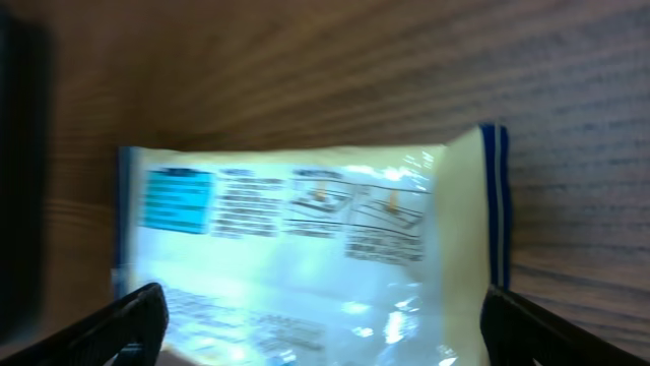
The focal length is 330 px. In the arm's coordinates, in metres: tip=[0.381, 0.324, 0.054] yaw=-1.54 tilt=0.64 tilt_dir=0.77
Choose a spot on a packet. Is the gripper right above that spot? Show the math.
Packet: at (321, 252)
Going straight down, the gripper lands at: (377, 266)
Gap right in the picture ≈ -0.025 m
Gap up in the picture ≈ 0.005 m
Picture right, in the arm's axes = (cos(yaw), sin(yaw)) = (cos(-1.54), sin(-1.54)) = (0.031, -1.000)
Picture up, in the arm's axes = (-sin(yaw), cos(yaw)) = (1.000, 0.031)
Move = gap right · picture right + gap up · picture up = -0.025 · (0.031, -1.000) + 0.005 · (1.000, 0.031) = (0.004, 0.025) m
Target = tip + move = (0.381, 0.324) + (0.004, 0.025) = (0.385, 0.349) m
Distance to move = √(0.004² + 0.025²) = 0.025 m
Lined up (within 0.02 m)? 0.025 ≥ 0.02, so no
